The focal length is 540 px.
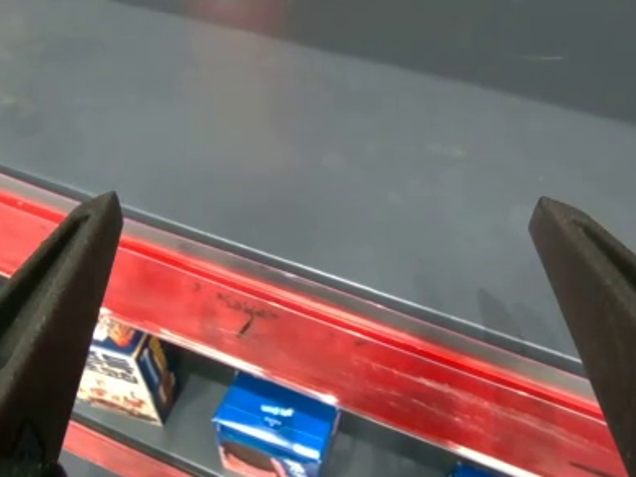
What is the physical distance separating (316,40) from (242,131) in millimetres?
74

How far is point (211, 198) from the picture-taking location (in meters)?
0.200

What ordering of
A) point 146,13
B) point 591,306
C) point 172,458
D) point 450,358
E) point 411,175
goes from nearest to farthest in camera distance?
point 591,306 → point 450,358 → point 411,175 → point 146,13 → point 172,458

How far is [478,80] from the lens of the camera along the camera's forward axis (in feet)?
0.830

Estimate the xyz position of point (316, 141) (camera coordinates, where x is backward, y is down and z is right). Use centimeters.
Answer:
(-22.2, -4.0, -0.1)

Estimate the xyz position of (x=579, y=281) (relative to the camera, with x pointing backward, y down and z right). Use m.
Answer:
(-0.107, 0.008, 0.050)

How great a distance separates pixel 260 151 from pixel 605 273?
0.146m

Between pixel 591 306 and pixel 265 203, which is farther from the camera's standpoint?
pixel 265 203

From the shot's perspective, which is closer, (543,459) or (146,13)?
(543,459)

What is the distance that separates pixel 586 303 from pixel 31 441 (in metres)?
0.098

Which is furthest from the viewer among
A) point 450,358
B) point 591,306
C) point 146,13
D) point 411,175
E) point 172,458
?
point 172,458

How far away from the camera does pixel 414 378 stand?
179mm

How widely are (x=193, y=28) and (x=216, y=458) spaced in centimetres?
38.6

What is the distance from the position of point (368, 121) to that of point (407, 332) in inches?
3.88

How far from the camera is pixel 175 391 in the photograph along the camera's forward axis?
20.54 inches

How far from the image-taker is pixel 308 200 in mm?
203

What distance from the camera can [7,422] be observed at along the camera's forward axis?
70mm

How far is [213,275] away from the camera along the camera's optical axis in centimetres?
18.2

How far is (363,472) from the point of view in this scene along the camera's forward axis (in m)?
0.516

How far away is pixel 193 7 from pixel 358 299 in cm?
18.5

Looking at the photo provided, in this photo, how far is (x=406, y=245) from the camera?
0.193 meters

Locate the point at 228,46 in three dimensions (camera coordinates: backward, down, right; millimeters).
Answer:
(-257, -93, -44)
